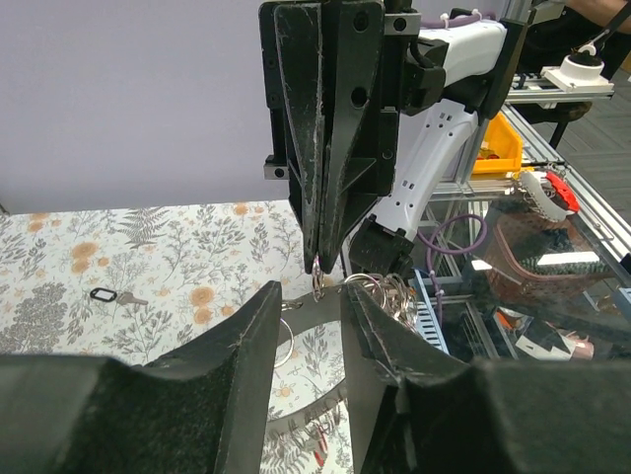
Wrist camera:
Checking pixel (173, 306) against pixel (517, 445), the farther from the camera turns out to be pixel (173, 306).
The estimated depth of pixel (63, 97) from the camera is 27.0in.
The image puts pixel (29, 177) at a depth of 30.9in.
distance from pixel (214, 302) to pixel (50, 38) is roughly 20.0in
